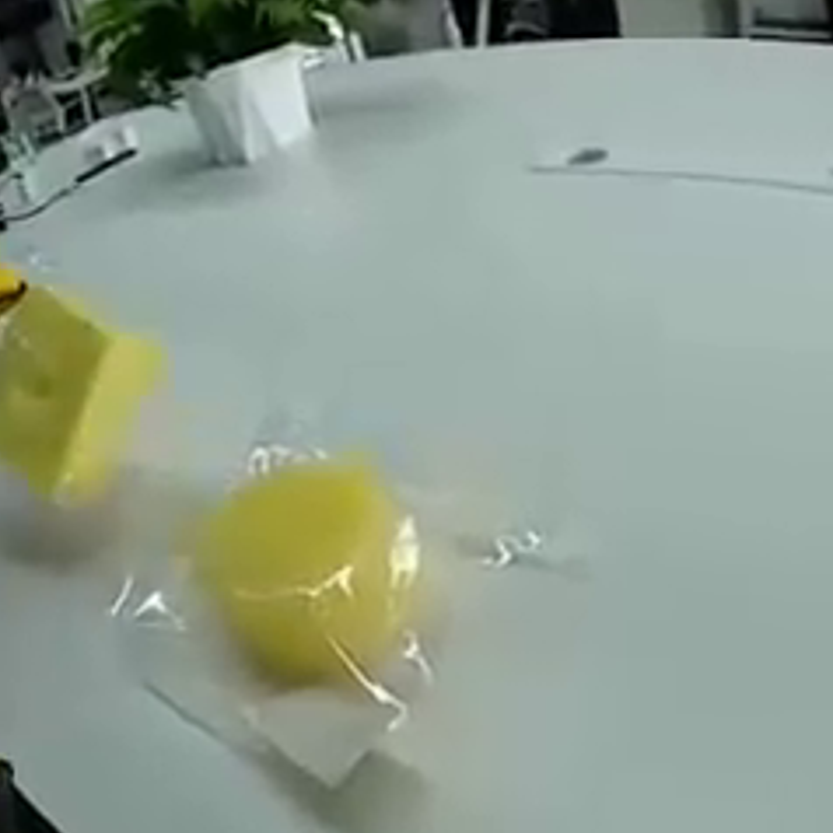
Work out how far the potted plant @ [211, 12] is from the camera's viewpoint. 66.1 centimeters, roughly.
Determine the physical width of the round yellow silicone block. Around 7.2 centimeters, I'd say.
